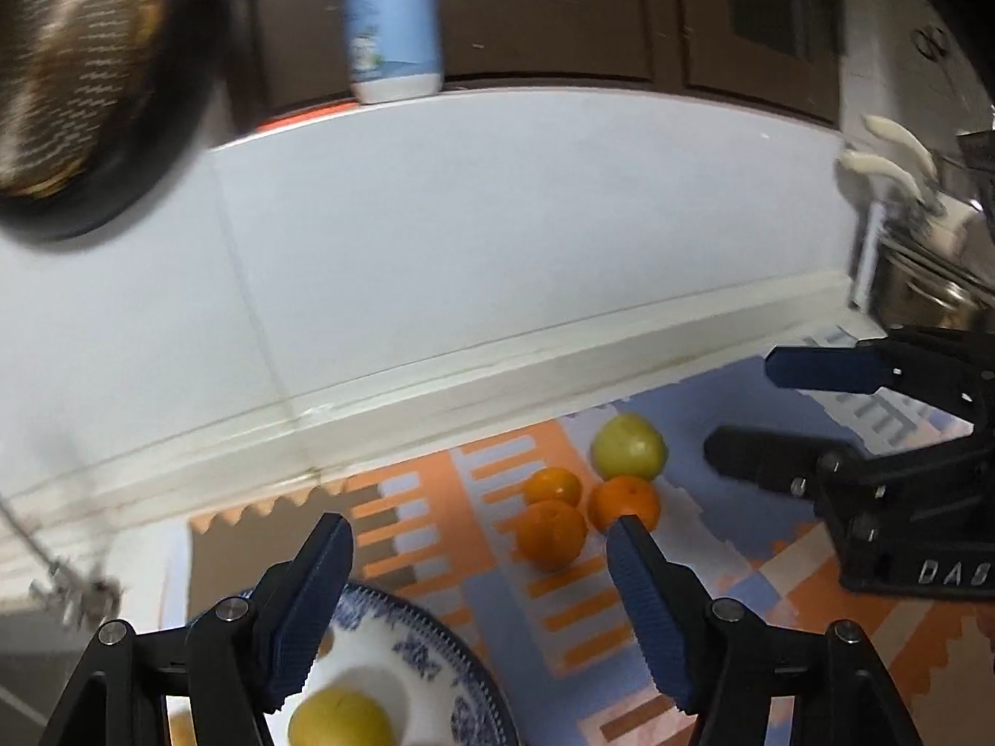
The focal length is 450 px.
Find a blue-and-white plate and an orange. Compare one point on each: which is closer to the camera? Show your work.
Blue-and-white plate: at (393, 652), depth ≈ 20.5 cm
Orange: at (551, 530), depth ≈ 23.5 cm
Depths: 20.5 < 23.5
Closer: blue-and-white plate
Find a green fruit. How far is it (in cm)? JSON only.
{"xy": [340, 734], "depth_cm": 14.0}
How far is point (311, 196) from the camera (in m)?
0.239
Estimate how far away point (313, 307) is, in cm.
28.0
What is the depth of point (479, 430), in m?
0.347
